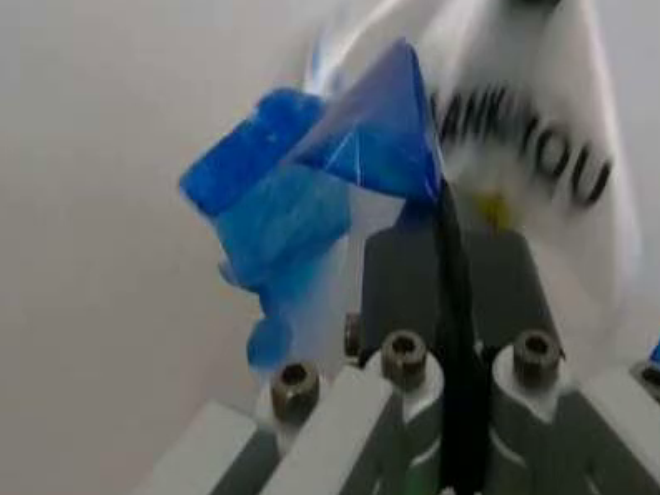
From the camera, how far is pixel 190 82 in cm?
37.7

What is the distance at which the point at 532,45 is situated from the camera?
37.8 centimetres

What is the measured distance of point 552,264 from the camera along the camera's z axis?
0.375 m

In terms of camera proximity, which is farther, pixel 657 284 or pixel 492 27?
pixel 657 284

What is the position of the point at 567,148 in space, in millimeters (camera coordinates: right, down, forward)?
(165, -51, 361)

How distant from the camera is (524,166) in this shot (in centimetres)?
39.1

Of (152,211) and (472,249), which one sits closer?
(472,249)

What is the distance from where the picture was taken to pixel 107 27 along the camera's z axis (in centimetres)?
35.4

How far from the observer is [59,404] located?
0.451 meters

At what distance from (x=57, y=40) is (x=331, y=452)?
347 mm

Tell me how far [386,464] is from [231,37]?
0.326 metres

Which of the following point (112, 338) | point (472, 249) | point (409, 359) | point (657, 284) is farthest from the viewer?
point (657, 284)

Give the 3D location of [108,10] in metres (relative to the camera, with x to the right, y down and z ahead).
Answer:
(-0.135, -0.111, 0.350)

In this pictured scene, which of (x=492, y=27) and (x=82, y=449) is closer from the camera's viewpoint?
(x=492, y=27)

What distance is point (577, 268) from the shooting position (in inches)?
14.13

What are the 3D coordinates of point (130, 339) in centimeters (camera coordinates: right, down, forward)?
(-15.1, 5.3, 44.3)

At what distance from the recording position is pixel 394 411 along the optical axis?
80 millimetres

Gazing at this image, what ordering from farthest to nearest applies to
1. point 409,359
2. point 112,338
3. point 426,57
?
point 112,338, point 426,57, point 409,359

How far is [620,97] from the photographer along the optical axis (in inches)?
17.74

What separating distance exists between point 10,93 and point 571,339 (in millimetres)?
384

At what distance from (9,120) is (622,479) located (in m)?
0.390

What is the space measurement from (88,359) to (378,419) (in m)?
0.415

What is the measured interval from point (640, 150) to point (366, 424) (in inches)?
19.76
